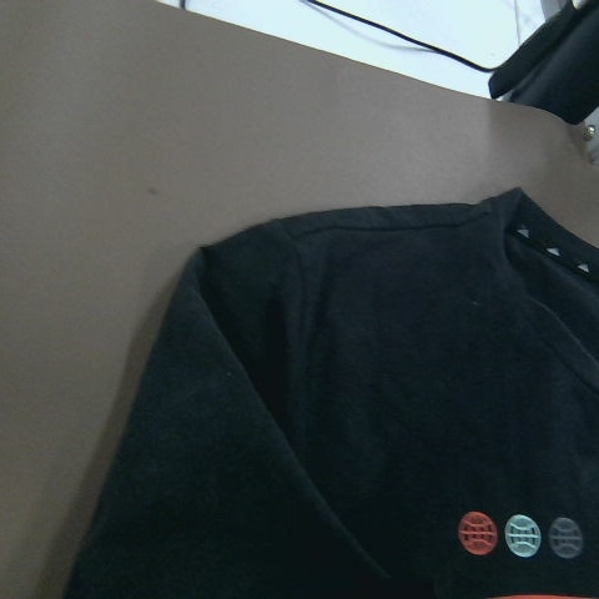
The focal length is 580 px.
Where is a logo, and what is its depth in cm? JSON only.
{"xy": [478, 533], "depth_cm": 25.3}
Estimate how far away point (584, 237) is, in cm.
34.6
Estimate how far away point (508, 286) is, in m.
0.305
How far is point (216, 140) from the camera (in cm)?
28.5
